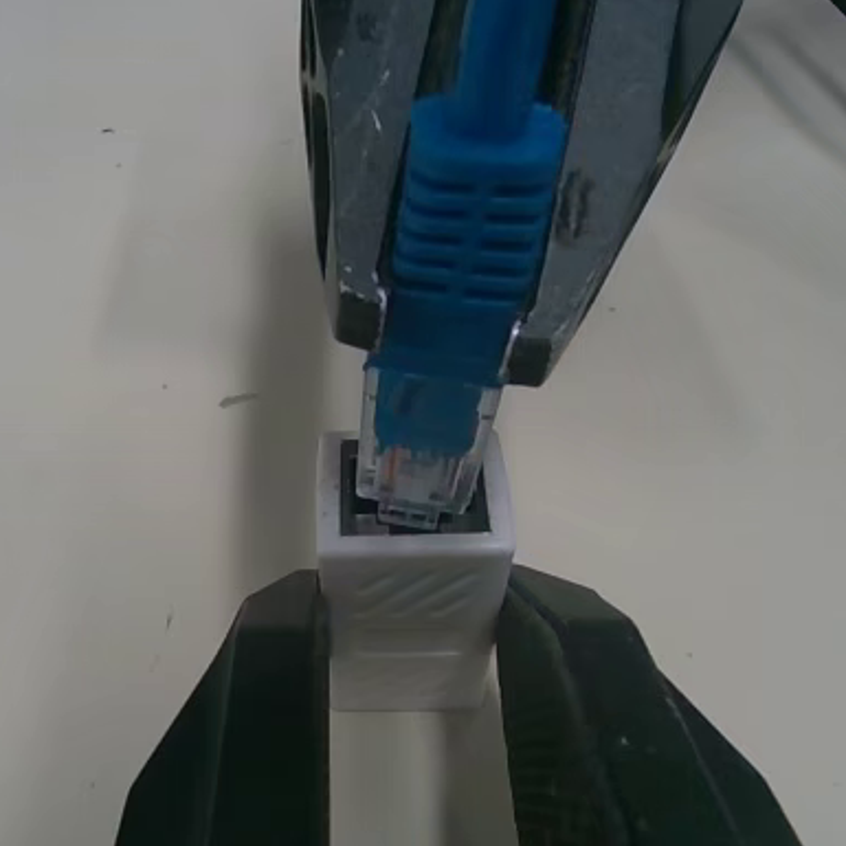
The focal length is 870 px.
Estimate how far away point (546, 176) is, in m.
0.06
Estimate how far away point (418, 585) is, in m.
0.09
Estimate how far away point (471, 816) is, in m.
0.10
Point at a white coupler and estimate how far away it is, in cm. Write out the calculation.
Position in the image: (414, 594)
Edge pixels: (317, 572), (510, 572)
Apparent size = 510 - 317 = 193 px
True size: about 2.0 cm
Depth = focal length * true size / apparent size = 870 * 2.0 / 193 = 9.0 cm
